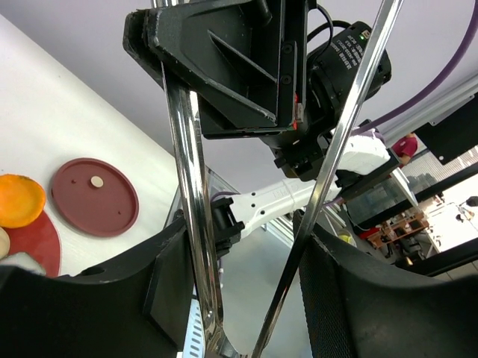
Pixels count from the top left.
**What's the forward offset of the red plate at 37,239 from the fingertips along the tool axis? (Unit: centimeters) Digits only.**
9.1

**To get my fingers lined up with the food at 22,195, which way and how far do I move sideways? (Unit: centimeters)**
26.9 to the left

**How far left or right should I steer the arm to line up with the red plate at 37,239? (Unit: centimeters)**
25.8 to the left

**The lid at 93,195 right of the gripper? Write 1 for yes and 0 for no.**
0

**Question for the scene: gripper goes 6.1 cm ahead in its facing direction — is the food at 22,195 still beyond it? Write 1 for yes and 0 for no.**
1

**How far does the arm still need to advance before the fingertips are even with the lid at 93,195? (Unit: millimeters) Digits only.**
204

